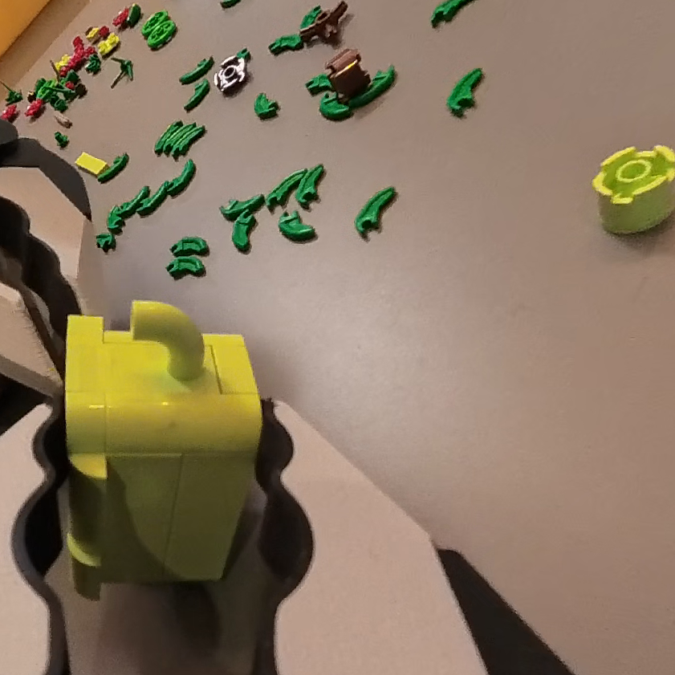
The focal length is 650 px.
Is the grey table at (645, 442) more in the foreground than the curved hook at (174, 342)? Write 1 for yes and 0 for no.
=> 0
please estimate depth for the lime block assembly at (158, 467)
A rough figure will do. Write numbers in words.
=> thirteen centimetres
How much distance separates the camera from the spot at (602, 313)? A rough figure will do. Write numbers in words.
=> eighteen centimetres
How far does the camera sit from the spot at (616, 425)? A rough figure will do. Write numbers in words.
=> sixteen centimetres
Tell me the distance between the camera and the spot at (64, 563). A rough figure will do. Write numbers in words.
=> nineteen centimetres
